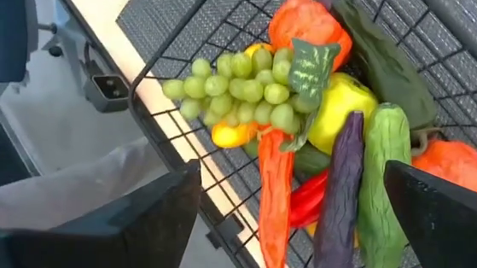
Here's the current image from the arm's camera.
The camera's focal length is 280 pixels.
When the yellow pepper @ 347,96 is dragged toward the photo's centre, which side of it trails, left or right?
right
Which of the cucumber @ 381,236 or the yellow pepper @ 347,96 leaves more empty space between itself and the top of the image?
the cucumber
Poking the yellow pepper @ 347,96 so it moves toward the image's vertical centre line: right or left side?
right
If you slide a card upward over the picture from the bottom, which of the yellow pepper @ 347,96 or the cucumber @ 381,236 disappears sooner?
the cucumber
